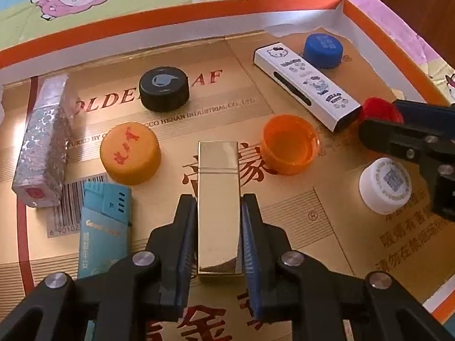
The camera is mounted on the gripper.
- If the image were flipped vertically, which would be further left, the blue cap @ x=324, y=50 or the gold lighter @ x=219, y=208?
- the gold lighter
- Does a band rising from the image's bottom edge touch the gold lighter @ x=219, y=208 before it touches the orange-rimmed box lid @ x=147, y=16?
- yes
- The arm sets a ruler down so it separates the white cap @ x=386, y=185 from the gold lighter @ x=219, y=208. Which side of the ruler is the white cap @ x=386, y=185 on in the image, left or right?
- right
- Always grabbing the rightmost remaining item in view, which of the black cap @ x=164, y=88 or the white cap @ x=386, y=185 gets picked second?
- the black cap
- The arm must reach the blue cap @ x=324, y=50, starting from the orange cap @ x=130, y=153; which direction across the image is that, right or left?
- right
